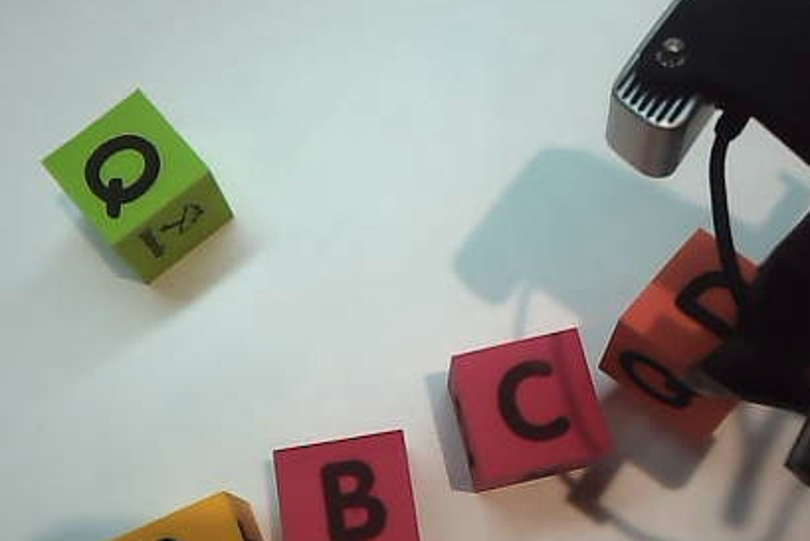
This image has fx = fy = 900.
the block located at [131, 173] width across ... 0.068 metres
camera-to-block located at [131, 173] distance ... 0.375 metres
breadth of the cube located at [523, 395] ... 0.053 metres
